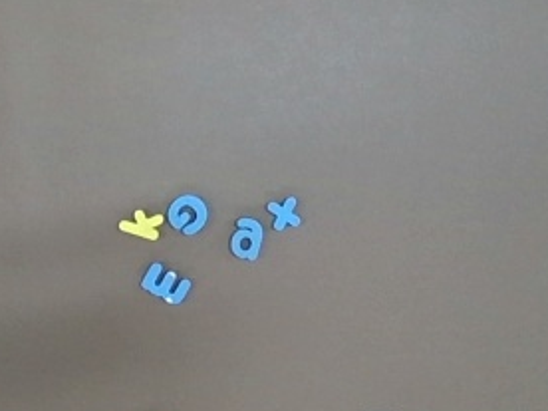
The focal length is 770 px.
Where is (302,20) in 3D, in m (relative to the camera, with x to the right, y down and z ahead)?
(0.023, -0.153, 0.632)

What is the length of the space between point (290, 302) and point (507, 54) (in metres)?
0.273

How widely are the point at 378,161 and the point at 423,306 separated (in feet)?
0.418

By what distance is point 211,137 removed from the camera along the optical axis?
0.634 meters

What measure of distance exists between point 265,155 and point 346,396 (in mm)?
213

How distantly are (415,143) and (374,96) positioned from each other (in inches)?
2.07

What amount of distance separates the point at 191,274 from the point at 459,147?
0.246m

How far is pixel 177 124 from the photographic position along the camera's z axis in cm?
63.0

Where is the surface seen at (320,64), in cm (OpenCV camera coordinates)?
(3.7, -11.7, 63.7)

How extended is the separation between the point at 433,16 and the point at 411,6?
0.020 meters

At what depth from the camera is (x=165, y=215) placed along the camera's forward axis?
0.636 m

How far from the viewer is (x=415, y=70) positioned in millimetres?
646

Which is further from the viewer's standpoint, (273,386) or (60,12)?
(273,386)

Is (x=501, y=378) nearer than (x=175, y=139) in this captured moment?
No

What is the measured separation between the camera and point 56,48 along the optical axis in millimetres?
612

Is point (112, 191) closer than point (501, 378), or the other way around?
point (112, 191)

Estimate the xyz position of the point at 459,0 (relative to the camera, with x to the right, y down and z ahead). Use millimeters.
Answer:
(152, -170, 644)

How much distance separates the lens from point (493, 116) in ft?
2.155

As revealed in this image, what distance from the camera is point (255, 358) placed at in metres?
0.656

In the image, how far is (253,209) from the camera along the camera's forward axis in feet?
2.112

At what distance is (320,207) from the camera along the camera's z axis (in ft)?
2.131
